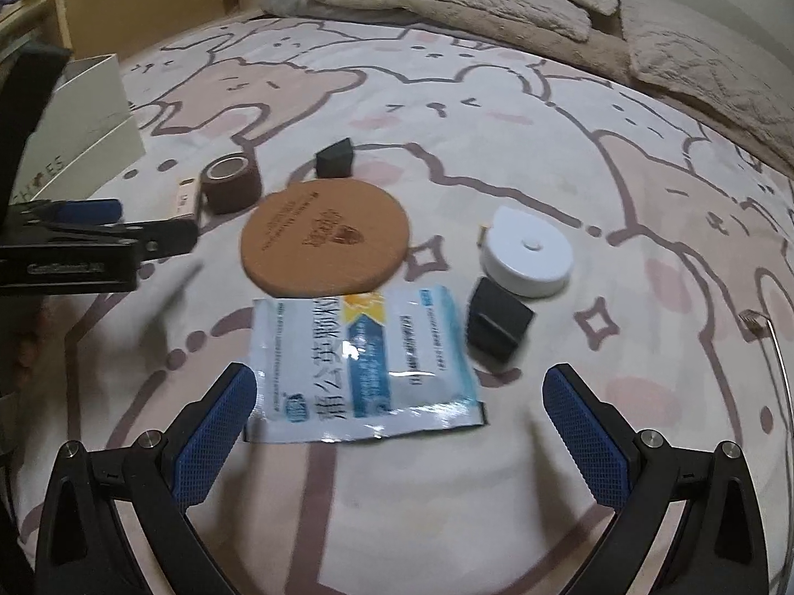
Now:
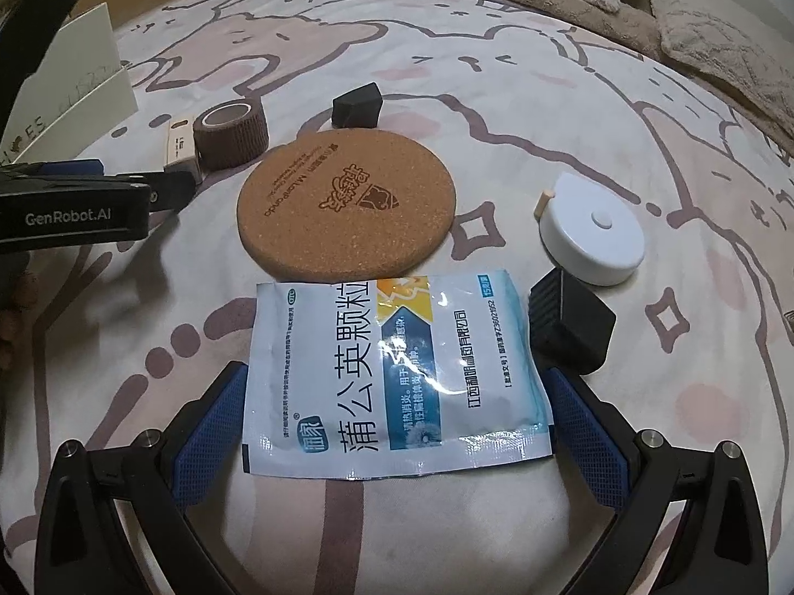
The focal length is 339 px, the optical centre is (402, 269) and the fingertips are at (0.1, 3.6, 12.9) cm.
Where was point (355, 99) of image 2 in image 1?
[332, 154]
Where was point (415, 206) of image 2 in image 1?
[377, 240]
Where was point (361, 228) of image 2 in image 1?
[335, 258]
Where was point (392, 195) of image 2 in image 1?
[360, 233]
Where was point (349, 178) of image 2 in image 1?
[326, 220]
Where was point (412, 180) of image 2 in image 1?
[375, 221]
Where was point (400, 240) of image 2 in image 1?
[364, 267]
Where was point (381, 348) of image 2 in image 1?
[347, 343]
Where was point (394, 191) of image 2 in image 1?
[361, 229]
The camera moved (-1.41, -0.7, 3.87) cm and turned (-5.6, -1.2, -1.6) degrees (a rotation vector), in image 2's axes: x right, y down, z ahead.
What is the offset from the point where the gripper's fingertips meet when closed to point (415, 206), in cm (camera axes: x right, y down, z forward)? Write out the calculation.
In image 1: (377, 240)
Lens distortion: small
Corrected for the turn = (377, 240) rotated by (5.6, 1.2, 1.6) degrees = (385, 206)
Parallax in x = 385 - 415 = -30 px
Pixels from centre = 385 - 402 = -17 px
Depth = (focal length * move right - pixels from centre * move ahead) / parallax = (339 * (-1.41) - (-17) * 3.87) / (-30) = (-477.99 - (-65.79)) / (-30) = -412.2 / (-30) = 13.7 cm
Right of the camera = (x - centre x) * depth / focal length = (415 - 402) * 13.7 / 339 = 0.5 cm
Down from the camera = (y - centre y) * depth / focal length = (206 - 269) * 13.7 / 339 = -2.5 cm
Offset = (right, down, depth) - fingertips = (0.5, -2.5, 13.7) - (0.1, 3.6, 12.9) = (0.4, -6.1, 0.8) cm
Between the fingers? no
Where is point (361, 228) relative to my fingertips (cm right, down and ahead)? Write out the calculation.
In image 1: (335, 258)
Lens distortion: too large to triangulate
Depth by eye ≈ 12.7 cm
Right of the camera = (x - centre x) * depth / focal length = (361 - 402) * 12.7 / 339 = -1.5 cm
Down from the camera = (y - centre y) * depth / focal length = (228 - 269) * 12.7 / 339 = -1.5 cm
Offset = (right, down, depth) - fingertips = (-1.5, -1.5, 12.7) - (0.1, 3.6, 12.9) = (-1.6, -5.1, -0.2) cm
Between the fingers? no
